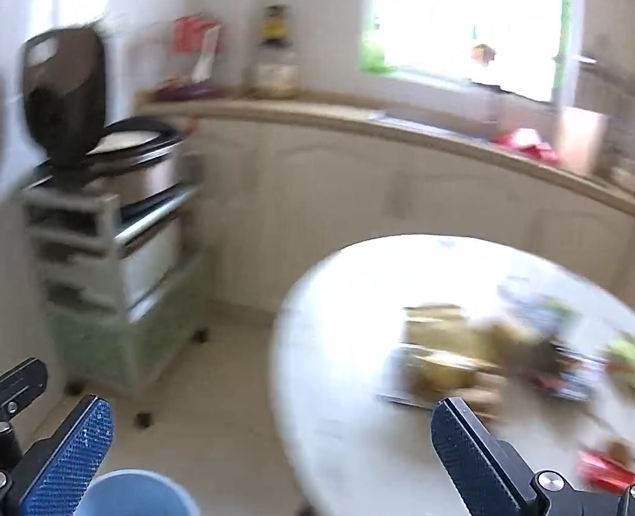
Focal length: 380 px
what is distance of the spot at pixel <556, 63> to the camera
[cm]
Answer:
About 126 centimeters.
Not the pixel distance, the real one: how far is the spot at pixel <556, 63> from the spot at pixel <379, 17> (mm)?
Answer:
They're about 795 millimeters apart.
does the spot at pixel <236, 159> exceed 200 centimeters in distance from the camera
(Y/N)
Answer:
N
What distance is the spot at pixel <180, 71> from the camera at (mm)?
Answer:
Roughly 1088 millimeters from the viewpoint.
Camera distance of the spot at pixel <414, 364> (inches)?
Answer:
It's 10 inches away.
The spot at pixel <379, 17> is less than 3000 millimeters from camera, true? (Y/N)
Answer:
Y
